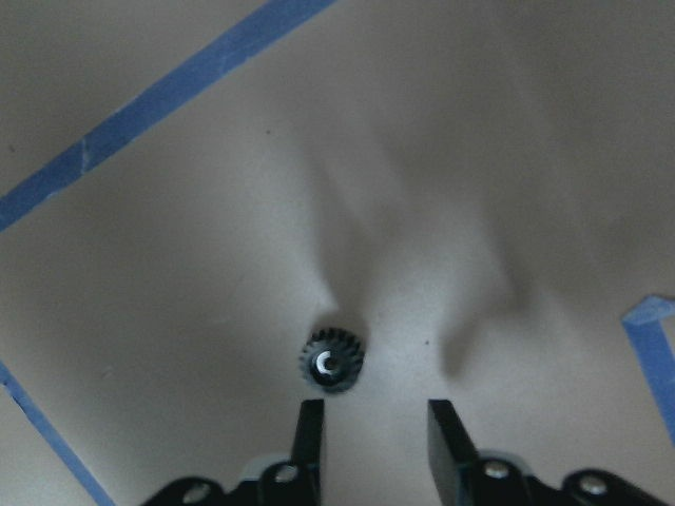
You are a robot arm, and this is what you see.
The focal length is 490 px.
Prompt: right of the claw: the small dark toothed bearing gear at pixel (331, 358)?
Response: Nope

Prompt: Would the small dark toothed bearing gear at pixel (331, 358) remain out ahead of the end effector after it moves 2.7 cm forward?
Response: Nope

